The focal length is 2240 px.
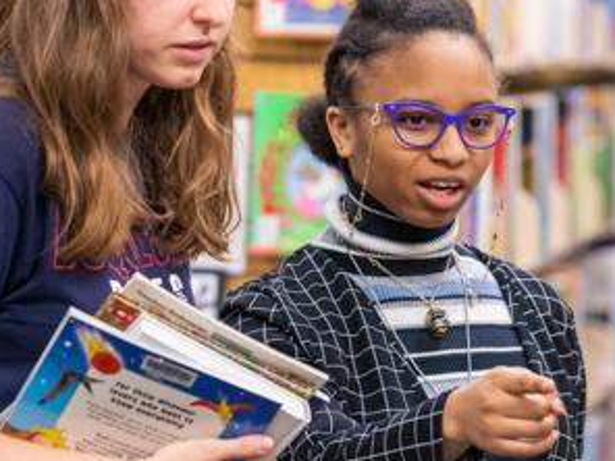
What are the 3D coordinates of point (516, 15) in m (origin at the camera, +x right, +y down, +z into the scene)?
(0.36, -0.37, 3.83)

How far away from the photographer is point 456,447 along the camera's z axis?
1832mm

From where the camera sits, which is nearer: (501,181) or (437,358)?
(437,358)

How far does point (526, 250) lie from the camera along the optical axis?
3977 millimetres

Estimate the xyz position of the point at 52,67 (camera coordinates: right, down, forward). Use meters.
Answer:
(-0.20, -0.13, 1.75)

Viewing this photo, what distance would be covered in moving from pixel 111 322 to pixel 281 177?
1.38 metres

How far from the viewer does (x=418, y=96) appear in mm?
2093

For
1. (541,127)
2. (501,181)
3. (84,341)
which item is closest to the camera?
(84,341)

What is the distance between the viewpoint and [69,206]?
1741mm

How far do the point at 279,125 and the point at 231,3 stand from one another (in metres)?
1.24

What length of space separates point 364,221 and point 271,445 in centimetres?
40

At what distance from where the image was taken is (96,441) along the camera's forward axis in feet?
5.84

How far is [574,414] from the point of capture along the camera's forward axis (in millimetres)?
2154

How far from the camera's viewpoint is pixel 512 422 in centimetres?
177

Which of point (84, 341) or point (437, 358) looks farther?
point (437, 358)

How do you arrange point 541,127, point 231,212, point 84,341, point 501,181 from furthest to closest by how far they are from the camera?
point 541,127
point 501,181
point 231,212
point 84,341

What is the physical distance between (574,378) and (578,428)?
48 mm

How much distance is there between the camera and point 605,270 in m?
5.21

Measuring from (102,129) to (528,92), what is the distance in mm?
2987

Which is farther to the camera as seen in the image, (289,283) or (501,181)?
(501,181)

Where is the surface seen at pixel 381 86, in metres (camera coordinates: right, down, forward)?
(0.07, -0.14, 2.12)

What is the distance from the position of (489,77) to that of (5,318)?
0.58 m

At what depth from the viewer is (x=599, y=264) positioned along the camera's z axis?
17.0ft
